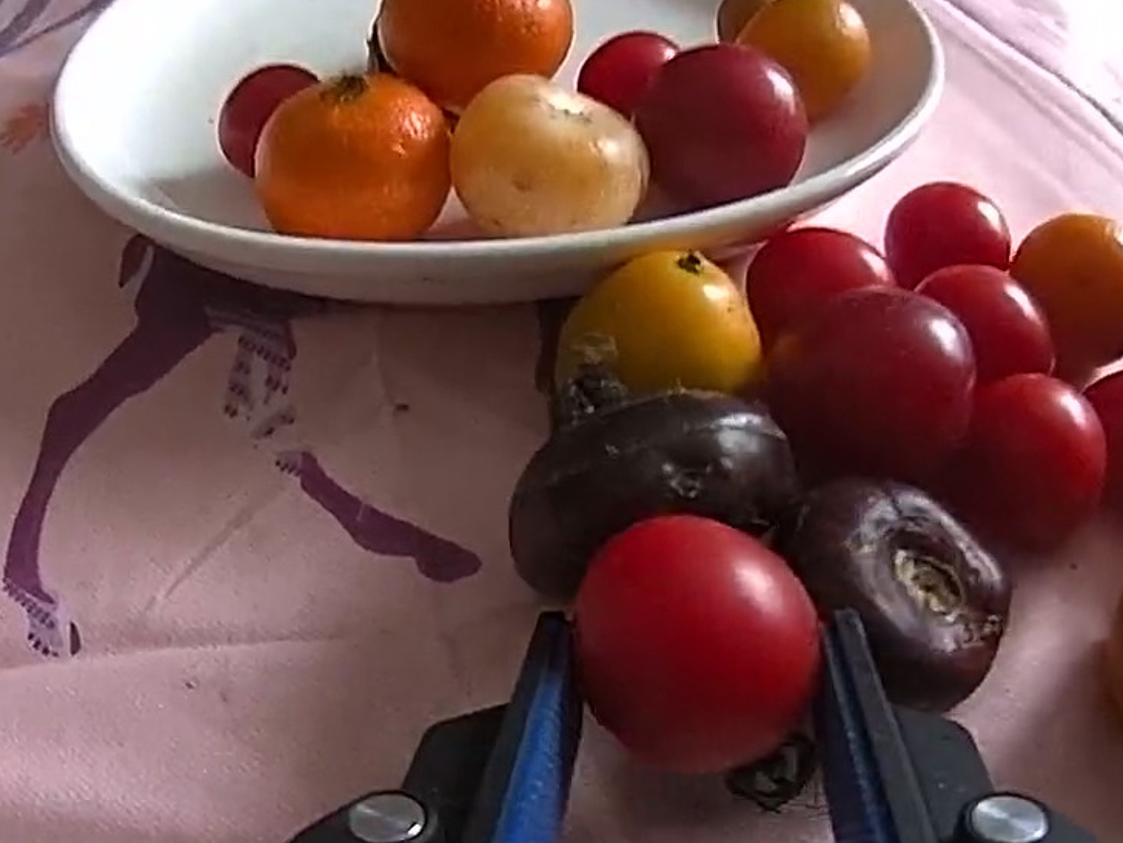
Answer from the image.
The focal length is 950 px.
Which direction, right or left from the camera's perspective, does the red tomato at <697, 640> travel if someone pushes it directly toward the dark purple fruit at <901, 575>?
right
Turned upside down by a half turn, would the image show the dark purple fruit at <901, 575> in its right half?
no
